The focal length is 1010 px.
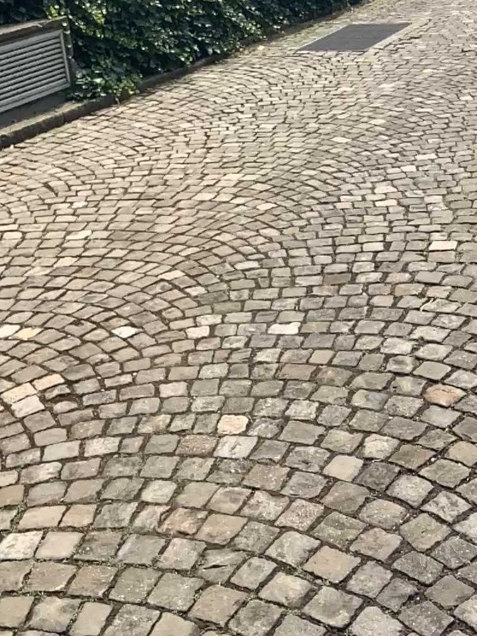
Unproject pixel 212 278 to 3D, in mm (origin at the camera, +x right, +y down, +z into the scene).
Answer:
(-98, -147, 3816)

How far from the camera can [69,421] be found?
2.95 meters

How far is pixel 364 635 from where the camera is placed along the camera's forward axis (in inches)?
80.6

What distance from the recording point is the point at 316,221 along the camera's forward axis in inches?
168

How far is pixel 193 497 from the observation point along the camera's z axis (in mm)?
2538

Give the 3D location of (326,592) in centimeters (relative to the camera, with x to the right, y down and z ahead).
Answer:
(18, 56, 217)

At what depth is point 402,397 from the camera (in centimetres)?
284

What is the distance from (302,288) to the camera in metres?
3.62

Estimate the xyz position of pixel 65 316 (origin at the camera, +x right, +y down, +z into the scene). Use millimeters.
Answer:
(-614, -7, 3651)

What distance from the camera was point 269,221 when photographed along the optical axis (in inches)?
171

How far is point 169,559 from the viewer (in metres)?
2.34

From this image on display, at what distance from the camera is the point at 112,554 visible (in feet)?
7.81
